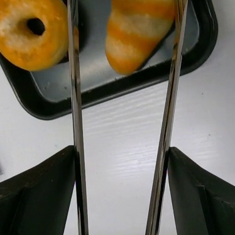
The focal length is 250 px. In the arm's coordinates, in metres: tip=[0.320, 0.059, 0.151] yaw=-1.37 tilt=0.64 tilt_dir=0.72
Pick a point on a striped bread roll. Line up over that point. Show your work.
Striped bread roll: at (138, 21)
Going straight down, the gripper lands at: (168, 101)
Offset right in the picture ≈ -0.023 m
Offset up in the picture ≈ 0.078 m
Picture right, in the arm's axes = (cos(yaw), sin(yaw)) = (cos(-1.37), sin(-1.37)) = (0.199, -0.980)
Picture up, in the arm's axes = (-sin(yaw), cos(yaw)) = (0.980, 0.199)
Move = offset right × picture right + offset up × picture up = -0.023 × (0.199, -0.980) + 0.078 × (0.980, 0.199) = (0.072, 0.038) m
Target = tip + move = (0.320, 0.059) + (0.072, 0.038) = (0.392, 0.097) m
Distance to move = √(0.072² + 0.038²) = 0.081 m
Lined up already (within 0.02 m)? 0.081 ≥ 0.02, so no
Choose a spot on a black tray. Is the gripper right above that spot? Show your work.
Black tray: at (85, 90)
Going straight down, the gripper lands at: (168, 101)
Offset right in the picture ≈ -0.101 m
Offset up in the picture ≈ 0.004 m
Picture right, in the arm's axes = (cos(yaw), sin(yaw)) = (cos(-1.37), sin(-1.37)) = (0.199, -0.980)
Picture up, in the arm's axes = (-sin(yaw), cos(yaw)) = (0.980, 0.199)
Move = offset right × picture right + offset up × picture up = -0.101 × (0.199, -0.980) + 0.004 × (0.980, 0.199) = (-0.016, 0.100) m
Target = tip + move = (0.320, 0.059) + (-0.016, 0.100) = (0.304, 0.159) m
Distance to move = √((-0.016)² + 0.100²) = 0.101 m
Lined up (within 0.02 m)? 0.101 ≥ 0.02, so no
